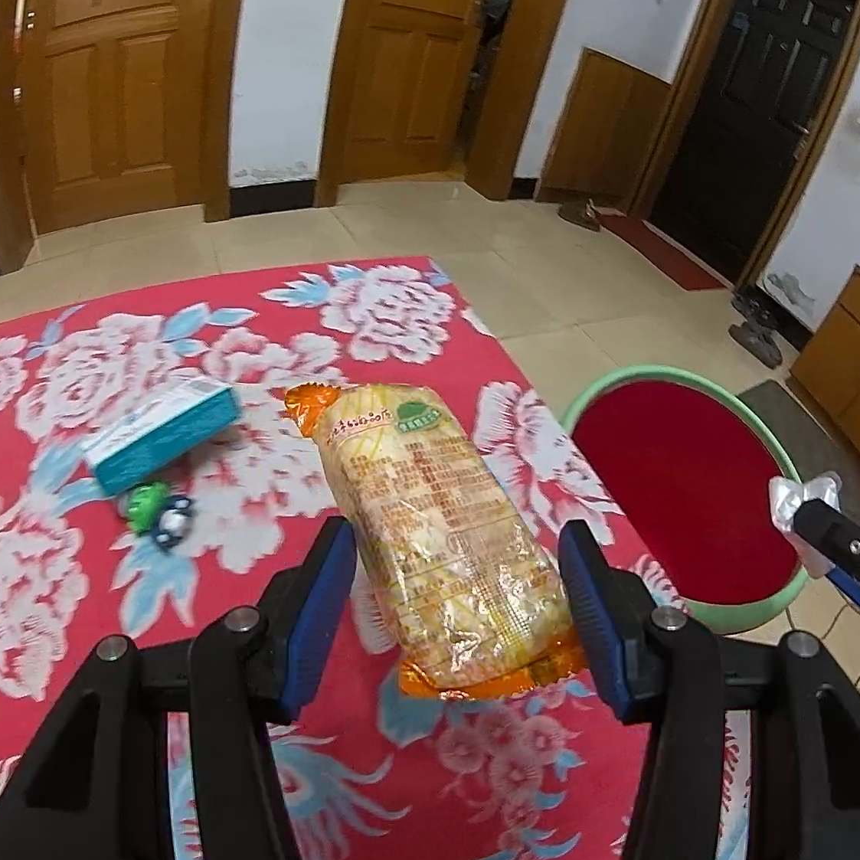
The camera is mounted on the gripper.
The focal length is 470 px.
A gripper closing on the snack packet at (438, 537) needs an opening of about 4.0 cm.
The range from the camera to the snack packet at (438, 537) is 10.6 cm.
